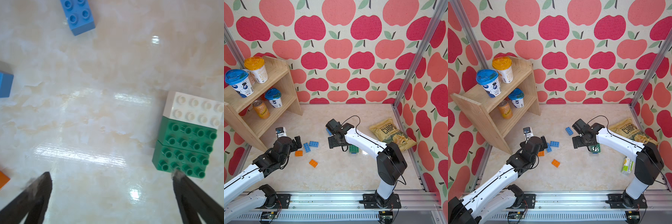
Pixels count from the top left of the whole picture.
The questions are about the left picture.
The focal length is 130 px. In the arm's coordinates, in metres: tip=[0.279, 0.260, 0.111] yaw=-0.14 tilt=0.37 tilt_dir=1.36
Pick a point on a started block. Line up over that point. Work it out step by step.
Started block: pixel (187, 135)
Where the gripper would land: (108, 138)
Gap right in the image: about 0.100 m
Gap up in the image: about 0.015 m
Image right, in the arm's axes = (cos(yaw), sin(yaw)) = (cos(-0.14), sin(-0.14)) = (0.990, -0.140)
Image up, in the arm's axes = (-sin(yaw), cos(yaw)) = (0.140, 0.990)
Move = gap right * image right + gap up * image up = 0.100 * (0.990, -0.140) + 0.015 * (0.140, 0.990) = (0.101, 0.001) m
New position = tip + move = (0.279, 0.260) + (0.101, 0.001) = (0.380, 0.261) m
Distance to move = sqrt(0.101^2 + 0.001^2) = 0.101 m
Already lined up (within 0.02 m)? 0.101 >= 0.02, so no
